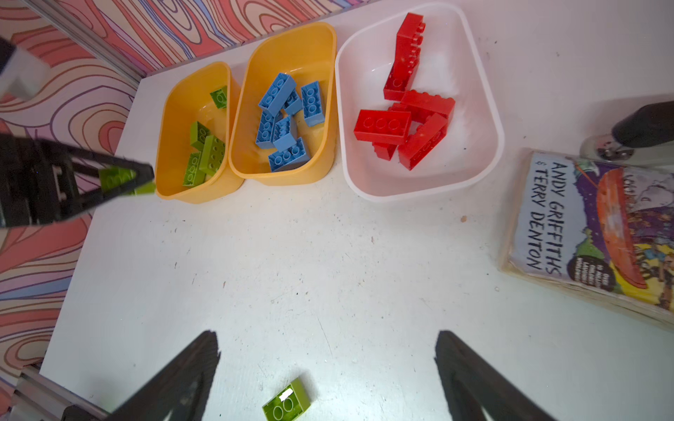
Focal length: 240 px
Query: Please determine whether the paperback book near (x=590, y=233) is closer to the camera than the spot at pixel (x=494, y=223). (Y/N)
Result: Y
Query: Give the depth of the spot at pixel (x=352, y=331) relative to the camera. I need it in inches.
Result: 11.5 in
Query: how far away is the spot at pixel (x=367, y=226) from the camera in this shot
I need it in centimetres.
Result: 32.0 cm
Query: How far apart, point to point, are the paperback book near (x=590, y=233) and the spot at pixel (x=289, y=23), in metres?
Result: 0.599 m
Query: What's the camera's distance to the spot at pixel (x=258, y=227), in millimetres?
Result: 386 mm
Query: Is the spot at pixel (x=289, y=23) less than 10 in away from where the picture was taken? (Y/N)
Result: N
